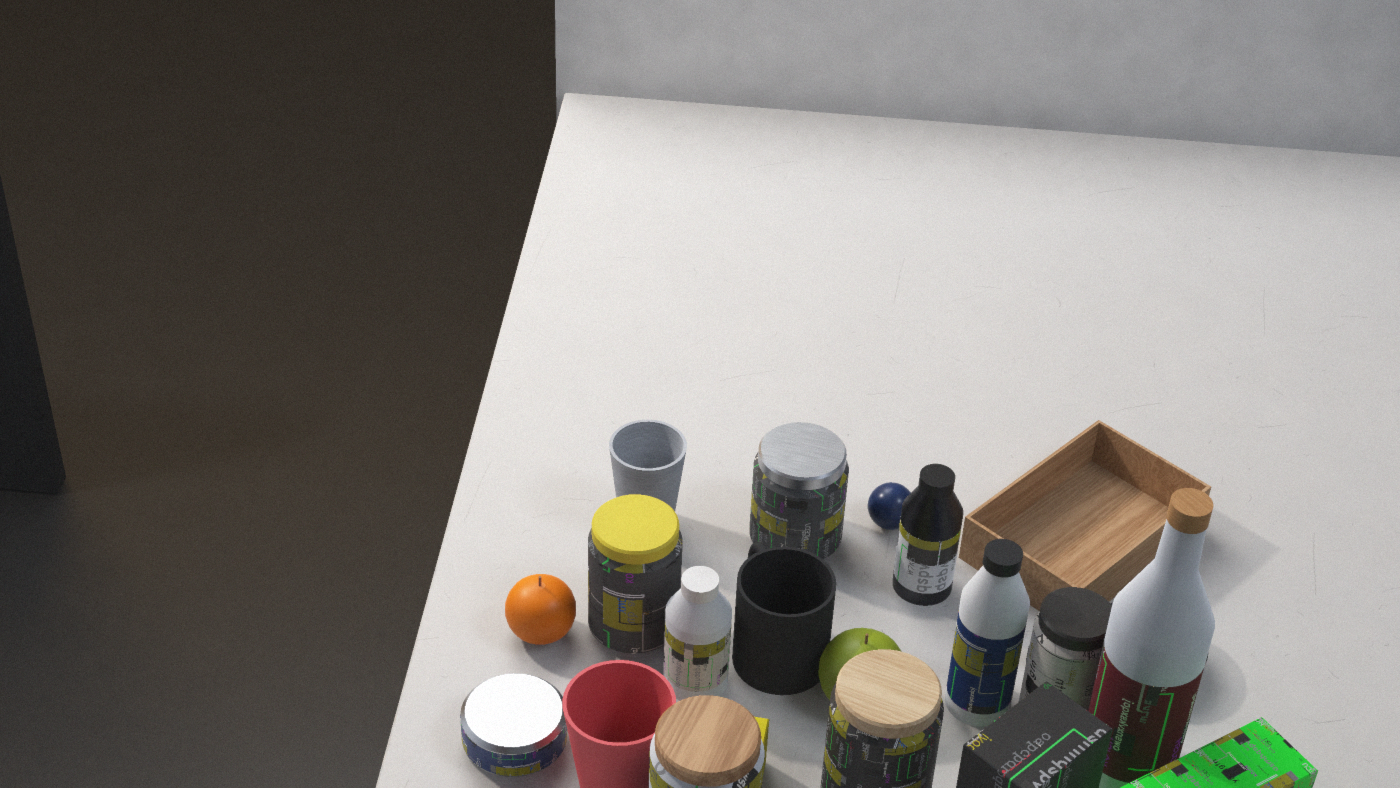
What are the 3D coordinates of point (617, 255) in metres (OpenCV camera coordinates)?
(-0.087, -0.146, 2.180)

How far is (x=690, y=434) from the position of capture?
1.960 meters

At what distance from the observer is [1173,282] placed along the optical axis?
7.138 ft

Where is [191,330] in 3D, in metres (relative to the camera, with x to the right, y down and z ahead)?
(-0.783, -0.098, 3.178)

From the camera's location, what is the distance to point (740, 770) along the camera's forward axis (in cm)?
147.8

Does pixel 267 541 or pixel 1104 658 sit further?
pixel 267 541

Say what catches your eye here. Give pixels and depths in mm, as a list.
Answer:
- bottle (928,538): 1744 mm

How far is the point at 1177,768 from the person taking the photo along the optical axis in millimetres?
1544

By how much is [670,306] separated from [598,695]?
23.61 inches

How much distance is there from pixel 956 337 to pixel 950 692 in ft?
1.654

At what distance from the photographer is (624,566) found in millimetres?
1673

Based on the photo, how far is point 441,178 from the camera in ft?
11.559

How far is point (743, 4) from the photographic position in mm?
2333

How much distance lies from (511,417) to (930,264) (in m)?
0.502

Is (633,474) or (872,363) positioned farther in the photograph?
(872,363)

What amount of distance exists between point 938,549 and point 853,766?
11.23 inches

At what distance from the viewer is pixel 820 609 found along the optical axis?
1658 millimetres

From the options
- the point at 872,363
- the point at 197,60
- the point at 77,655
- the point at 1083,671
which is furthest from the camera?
the point at 197,60
